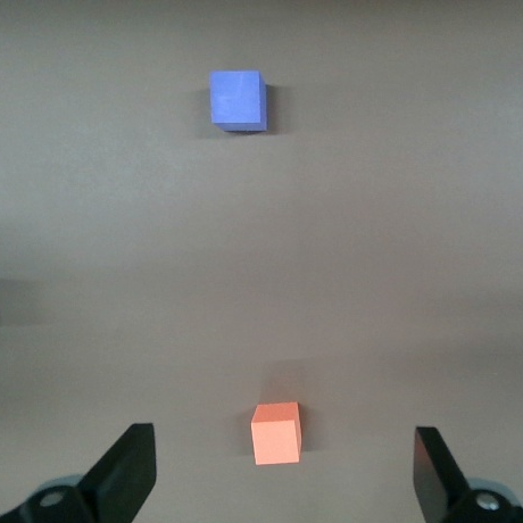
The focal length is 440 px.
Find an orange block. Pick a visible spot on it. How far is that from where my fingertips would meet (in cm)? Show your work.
Where the fingertips would meet: pixel (288, 434), depth ≈ 16.4 cm
Orange block: pixel (276, 433), depth ≈ 60.4 cm
Ahead = object depth - fingertip depth = 60.4 - 16.4 = 44.0 cm
Right of the fingertips ≈ -4.6 cm
Down from the fingertips ≈ 15.9 cm
Distance = √(ahead² + right² + down²) = √(44.0² + (-4.6)² + 15.9²) = 47.0 cm
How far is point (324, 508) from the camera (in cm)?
68.5
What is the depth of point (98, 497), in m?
0.113
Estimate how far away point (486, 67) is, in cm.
57.2
